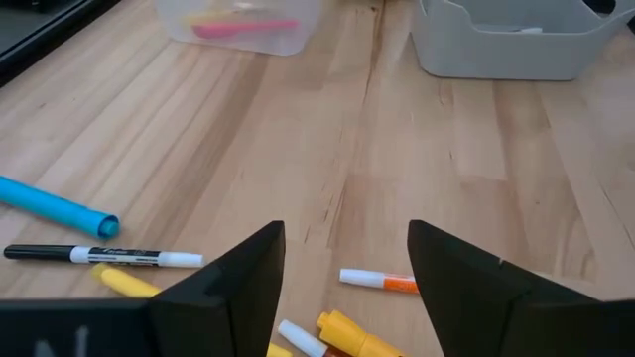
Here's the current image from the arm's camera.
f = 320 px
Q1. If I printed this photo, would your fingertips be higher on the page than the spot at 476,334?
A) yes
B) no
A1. A

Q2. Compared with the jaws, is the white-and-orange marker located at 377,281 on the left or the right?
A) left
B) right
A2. B

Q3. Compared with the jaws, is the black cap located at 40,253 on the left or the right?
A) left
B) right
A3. A

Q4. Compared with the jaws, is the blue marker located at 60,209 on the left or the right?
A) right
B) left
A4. B

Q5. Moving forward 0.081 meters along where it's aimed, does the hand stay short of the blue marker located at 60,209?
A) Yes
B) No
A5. A

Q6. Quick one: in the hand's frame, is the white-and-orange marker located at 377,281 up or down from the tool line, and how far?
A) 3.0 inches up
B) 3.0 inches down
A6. B

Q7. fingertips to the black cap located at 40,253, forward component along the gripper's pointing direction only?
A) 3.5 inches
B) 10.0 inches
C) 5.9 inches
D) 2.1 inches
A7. A

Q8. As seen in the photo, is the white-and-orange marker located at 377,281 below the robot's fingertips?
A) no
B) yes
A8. B

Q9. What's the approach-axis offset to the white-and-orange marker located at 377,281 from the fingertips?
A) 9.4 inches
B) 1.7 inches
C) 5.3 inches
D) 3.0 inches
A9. D

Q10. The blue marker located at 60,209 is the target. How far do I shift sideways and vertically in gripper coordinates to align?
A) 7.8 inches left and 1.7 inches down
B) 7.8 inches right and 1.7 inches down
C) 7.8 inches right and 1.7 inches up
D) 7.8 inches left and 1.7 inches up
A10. A

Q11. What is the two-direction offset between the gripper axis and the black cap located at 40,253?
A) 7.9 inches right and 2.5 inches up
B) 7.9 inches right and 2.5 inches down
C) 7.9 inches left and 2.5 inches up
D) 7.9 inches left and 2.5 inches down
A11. D

